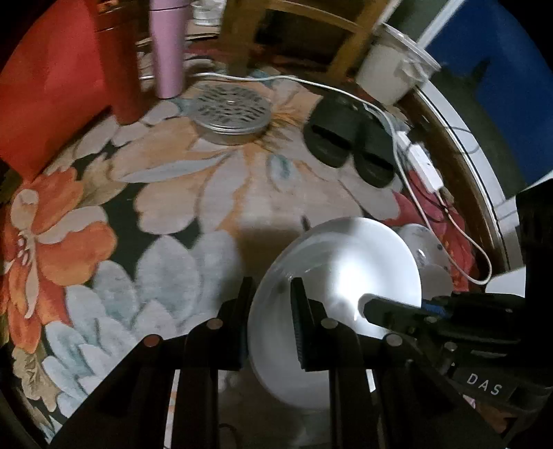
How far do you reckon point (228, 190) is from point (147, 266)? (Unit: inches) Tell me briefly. A straight line from point (228, 190) to point (147, 266) would be 5.9 inches long.
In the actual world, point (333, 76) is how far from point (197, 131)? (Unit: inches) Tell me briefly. Point (197, 131) lies at a distance from point (333, 76) of about 16.3 inches.
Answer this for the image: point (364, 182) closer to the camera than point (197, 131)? No
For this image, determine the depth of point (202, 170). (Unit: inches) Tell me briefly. The range from the camera to point (202, 170) is 11.2 inches.
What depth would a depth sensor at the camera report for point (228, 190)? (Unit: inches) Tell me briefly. From where the picture was taken, point (228, 190) is about 11.2 inches away.
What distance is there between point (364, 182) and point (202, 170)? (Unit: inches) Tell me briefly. The actual distance between point (364, 182) and point (202, 170) is close to 11.2 inches.
